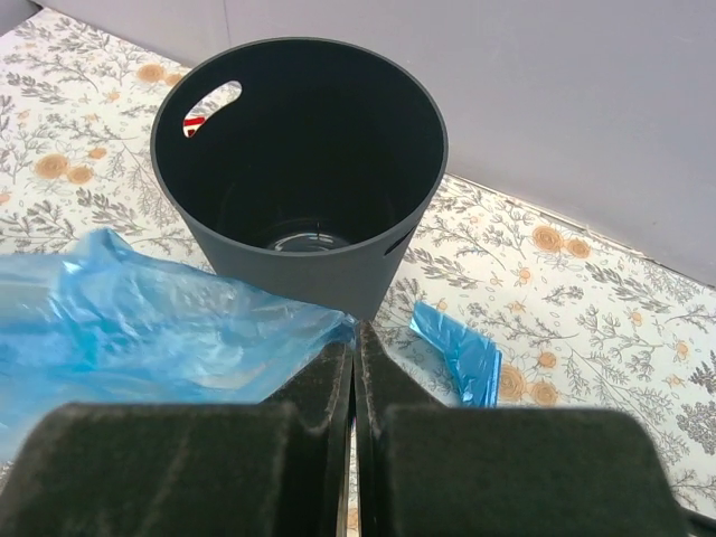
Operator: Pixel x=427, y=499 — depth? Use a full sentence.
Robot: The depth of pixel x=427, y=499 is 30 mm.
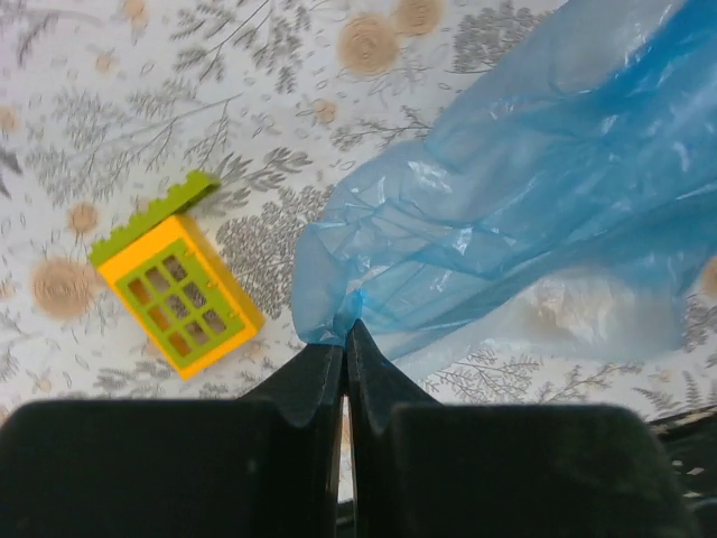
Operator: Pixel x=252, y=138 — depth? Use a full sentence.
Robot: The depth of pixel x=252, y=138 is 307 mm.
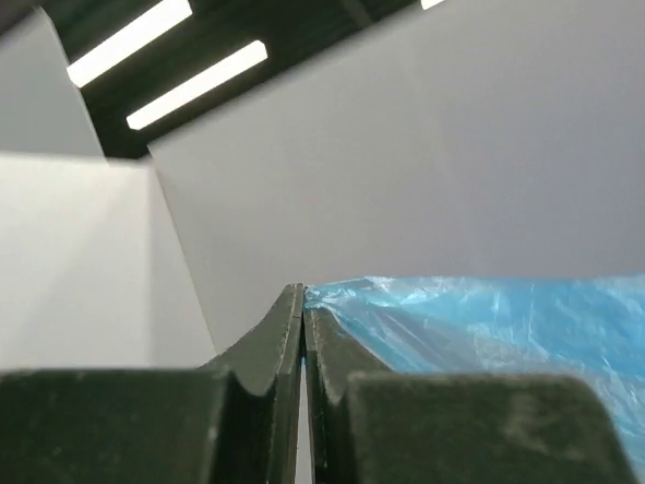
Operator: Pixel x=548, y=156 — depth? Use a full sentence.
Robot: The depth of pixel x=548, y=156 is 477 mm.
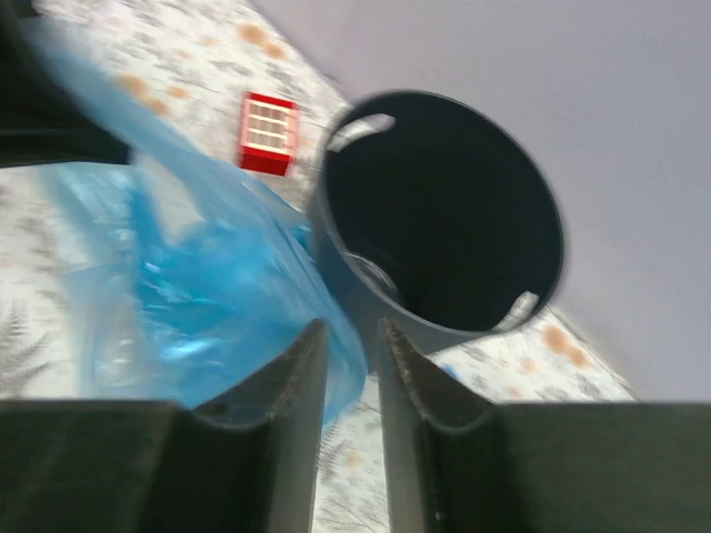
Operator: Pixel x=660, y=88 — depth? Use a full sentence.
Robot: The depth of pixel x=660, y=88 is 403 mm.
